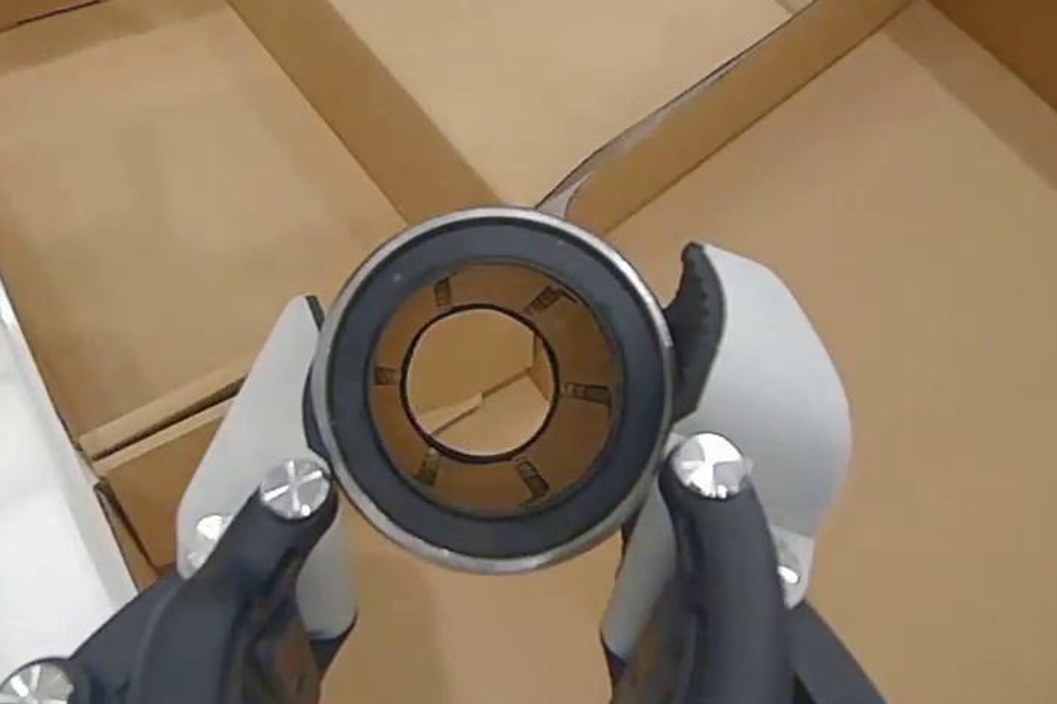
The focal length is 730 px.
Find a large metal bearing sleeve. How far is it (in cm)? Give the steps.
Location: (524, 508)
Edge pixels: (448, 564), (536, 213)
Apparent size = sqrt((536 - 448)^2 + (564 - 213)^2) = 362 px
Actual size ≈ 5.0 cm
Depth = focal length * actual size / apparent size = 730 * 5.0 / 362 = 10.1 cm
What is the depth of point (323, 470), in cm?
9.0
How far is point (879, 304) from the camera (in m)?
0.284
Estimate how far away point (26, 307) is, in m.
0.347
